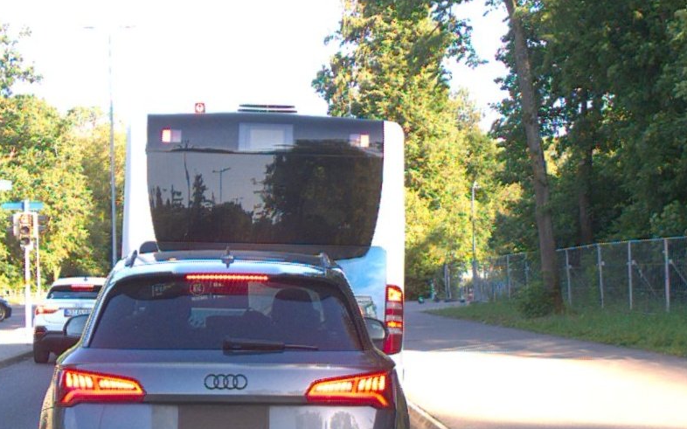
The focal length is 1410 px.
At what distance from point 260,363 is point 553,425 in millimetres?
6757

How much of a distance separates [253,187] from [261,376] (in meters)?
5.94

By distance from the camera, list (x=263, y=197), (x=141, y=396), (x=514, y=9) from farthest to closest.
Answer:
(x=514, y=9), (x=263, y=197), (x=141, y=396)

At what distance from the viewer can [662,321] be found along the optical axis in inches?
1155

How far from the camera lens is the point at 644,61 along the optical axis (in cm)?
3931

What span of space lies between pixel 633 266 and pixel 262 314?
116 feet

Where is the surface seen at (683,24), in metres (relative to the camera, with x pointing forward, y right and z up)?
(35.90, 8.47, 4.48)

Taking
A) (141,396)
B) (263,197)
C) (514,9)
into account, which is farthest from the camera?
(514,9)

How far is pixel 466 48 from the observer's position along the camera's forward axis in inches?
1750

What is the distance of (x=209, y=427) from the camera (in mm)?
6518

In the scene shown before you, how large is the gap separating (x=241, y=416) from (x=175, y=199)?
19.6ft

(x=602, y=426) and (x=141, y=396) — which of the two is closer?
(x=141, y=396)

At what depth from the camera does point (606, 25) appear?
41.0 m

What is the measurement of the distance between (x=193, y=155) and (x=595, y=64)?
3205 cm

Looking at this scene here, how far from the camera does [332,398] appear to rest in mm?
6626

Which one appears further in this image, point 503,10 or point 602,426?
point 503,10

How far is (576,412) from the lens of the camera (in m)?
13.9

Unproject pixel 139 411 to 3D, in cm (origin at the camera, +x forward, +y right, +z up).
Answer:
(652, -95, -88)

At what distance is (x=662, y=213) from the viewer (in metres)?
37.1

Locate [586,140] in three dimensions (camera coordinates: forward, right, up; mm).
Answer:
(46641, 7929, 2282)

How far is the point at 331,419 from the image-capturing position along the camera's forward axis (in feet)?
21.5

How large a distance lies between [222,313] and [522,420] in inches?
283

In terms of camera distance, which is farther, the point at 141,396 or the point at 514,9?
the point at 514,9
